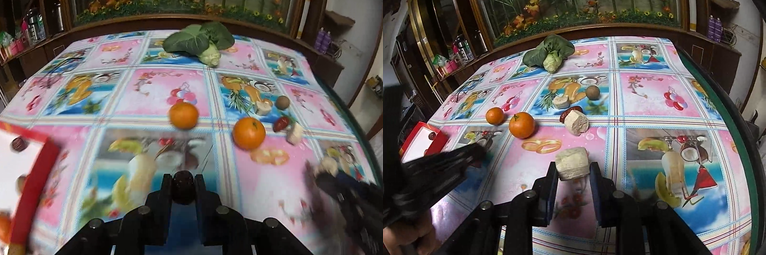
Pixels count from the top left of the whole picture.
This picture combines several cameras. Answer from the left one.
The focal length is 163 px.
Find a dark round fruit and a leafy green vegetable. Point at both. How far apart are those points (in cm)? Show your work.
Dark round fruit: pixel (182, 191), depth ~ 10.6 cm
Leafy green vegetable: pixel (200, 40), depth ~ 26.5 cm
Difference in the image plane ~ 21.9 cm
Depth difference = 26.5 - 10.6 = 15.9 cm
Straight-line distance = sqrt(difference in the image plane**2 + depth difference**2) = sqrt(21.9**2 + 15.9**2) = 27.1 cm
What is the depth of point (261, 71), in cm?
30.7
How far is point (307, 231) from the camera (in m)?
0.105
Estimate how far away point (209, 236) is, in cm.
6.0
